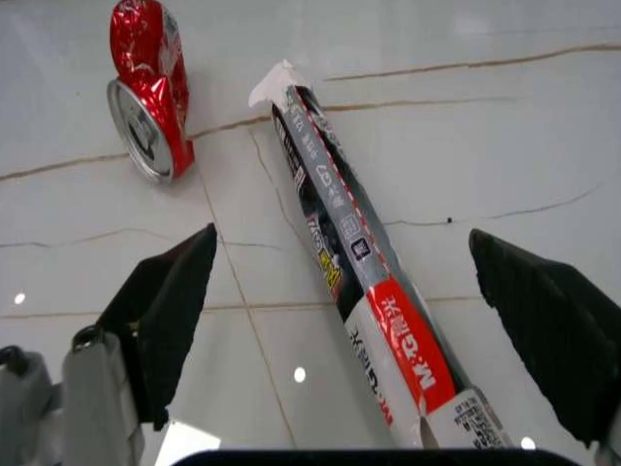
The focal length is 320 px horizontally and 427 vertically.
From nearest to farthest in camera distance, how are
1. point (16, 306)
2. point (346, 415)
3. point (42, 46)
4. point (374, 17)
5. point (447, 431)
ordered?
point (447, 431)
point (346, 415)
point (16, 306)
point (374, 17)
point (42, 46)

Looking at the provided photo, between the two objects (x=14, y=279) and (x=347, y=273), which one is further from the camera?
(x=14, y=279)

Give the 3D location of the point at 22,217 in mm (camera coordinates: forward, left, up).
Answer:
(226, 209, 9)

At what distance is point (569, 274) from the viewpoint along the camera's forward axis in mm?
86

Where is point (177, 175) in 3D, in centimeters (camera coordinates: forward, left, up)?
(20.8, 8.7, 2.8)

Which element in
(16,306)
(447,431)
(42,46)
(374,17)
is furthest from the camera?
(42,46)

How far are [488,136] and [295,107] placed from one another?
0.124m

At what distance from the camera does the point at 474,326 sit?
14.6 centimetres

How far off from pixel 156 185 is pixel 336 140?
0.432 feet

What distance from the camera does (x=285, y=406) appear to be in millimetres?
141

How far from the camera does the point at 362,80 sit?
0.819 feet

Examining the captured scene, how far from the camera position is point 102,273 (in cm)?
19.1

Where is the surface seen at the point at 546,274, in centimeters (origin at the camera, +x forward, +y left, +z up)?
(8.8, -6.6, -0.9)

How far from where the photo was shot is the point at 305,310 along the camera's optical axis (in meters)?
0.161

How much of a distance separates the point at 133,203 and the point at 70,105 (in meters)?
0.150

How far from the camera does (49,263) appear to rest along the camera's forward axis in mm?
201

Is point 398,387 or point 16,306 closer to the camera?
point 398,387

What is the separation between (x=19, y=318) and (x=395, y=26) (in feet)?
1.046

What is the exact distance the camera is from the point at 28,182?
24.5 centimetres

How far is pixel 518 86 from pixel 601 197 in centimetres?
8.2

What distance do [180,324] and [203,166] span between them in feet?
0.499

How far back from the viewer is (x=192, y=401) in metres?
0.147

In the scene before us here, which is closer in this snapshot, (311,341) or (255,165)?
(311,341)
